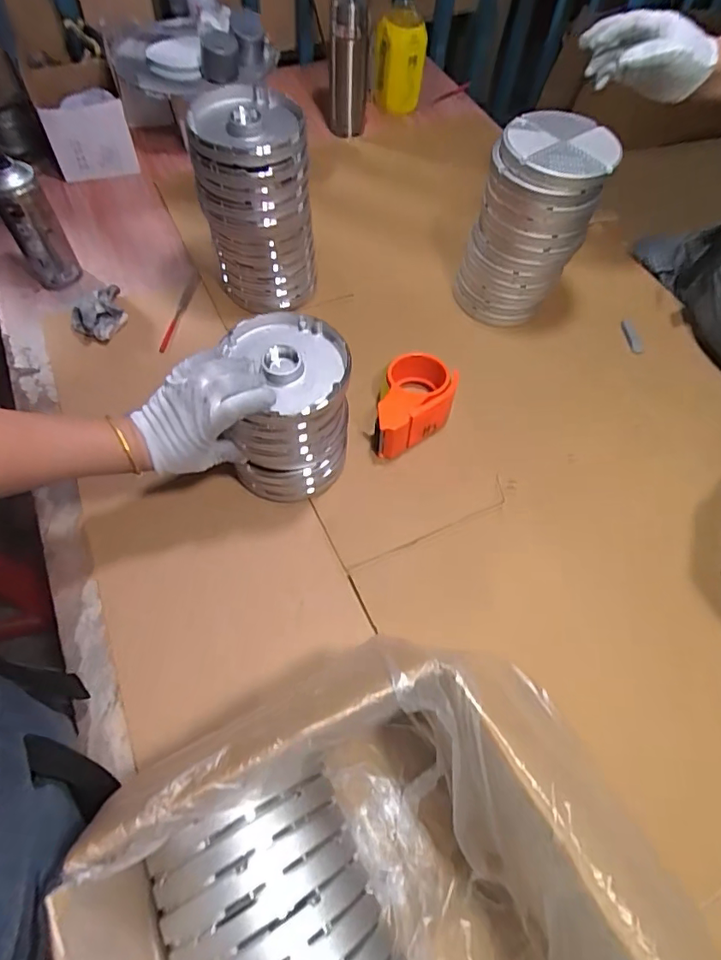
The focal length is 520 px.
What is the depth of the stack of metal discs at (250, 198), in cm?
69.5
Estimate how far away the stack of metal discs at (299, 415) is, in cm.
57.8
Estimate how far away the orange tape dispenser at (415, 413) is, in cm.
66.2
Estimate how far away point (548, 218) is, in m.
0.641
